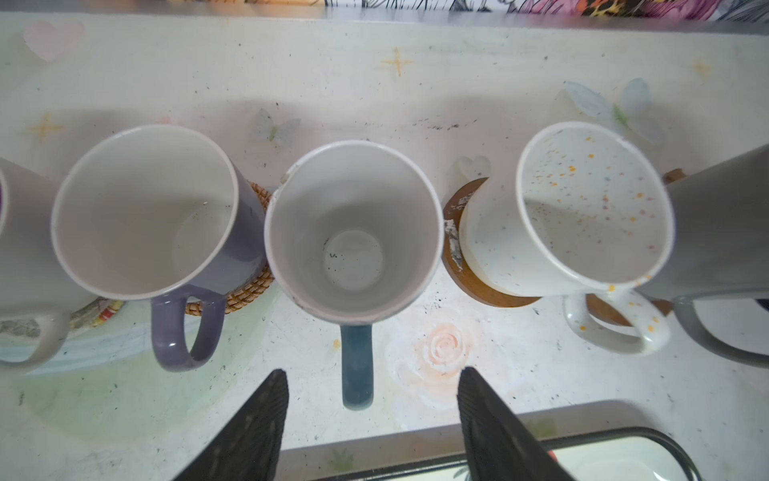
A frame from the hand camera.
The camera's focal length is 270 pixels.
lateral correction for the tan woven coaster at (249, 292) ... Left
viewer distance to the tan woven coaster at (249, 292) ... 8.3 inches
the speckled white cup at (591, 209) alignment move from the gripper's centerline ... 6.0 inches right, then 0.7 inches up
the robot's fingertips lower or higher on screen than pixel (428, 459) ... Higher
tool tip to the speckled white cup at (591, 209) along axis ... 4.4 inches
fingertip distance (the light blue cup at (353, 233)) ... 5.8 inches
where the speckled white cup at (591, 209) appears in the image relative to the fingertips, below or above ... Above
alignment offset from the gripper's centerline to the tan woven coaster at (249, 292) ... 3.8 inches left, then 1.8 inches down
